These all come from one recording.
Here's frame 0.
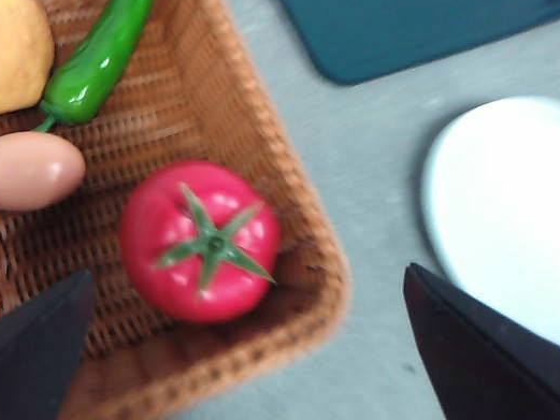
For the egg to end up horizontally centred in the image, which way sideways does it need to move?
right
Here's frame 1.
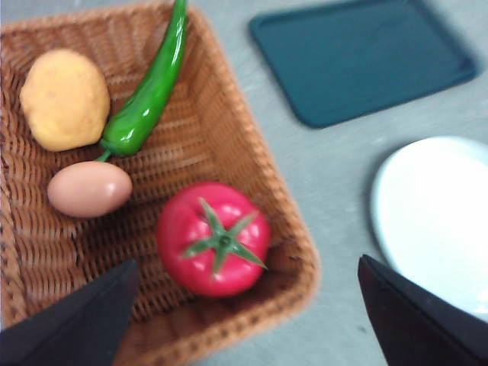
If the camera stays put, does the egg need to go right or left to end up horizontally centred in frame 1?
right
